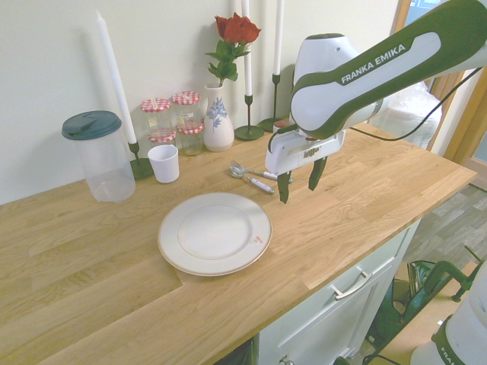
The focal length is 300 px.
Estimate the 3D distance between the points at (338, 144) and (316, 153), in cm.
6.6
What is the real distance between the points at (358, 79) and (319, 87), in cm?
5.5
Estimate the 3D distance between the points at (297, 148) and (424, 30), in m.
0.314
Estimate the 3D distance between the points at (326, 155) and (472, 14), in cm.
39.6
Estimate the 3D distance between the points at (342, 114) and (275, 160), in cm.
19.6
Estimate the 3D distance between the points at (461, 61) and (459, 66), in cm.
1.0
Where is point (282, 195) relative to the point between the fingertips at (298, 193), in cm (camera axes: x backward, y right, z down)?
2.9, -4.2, 0.2
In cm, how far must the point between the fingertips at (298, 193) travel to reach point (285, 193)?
6.0
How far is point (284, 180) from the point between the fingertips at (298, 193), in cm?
8.7
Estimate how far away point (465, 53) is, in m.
0.297
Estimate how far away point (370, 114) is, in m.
0.467
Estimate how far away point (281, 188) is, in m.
0.672
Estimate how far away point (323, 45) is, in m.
0.485
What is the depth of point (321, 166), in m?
0.687
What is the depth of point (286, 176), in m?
0.635
